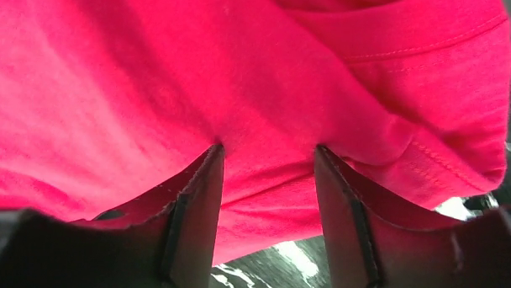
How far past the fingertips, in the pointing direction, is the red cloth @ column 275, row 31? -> 0.02 m
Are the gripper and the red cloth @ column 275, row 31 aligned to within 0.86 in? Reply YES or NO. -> NO
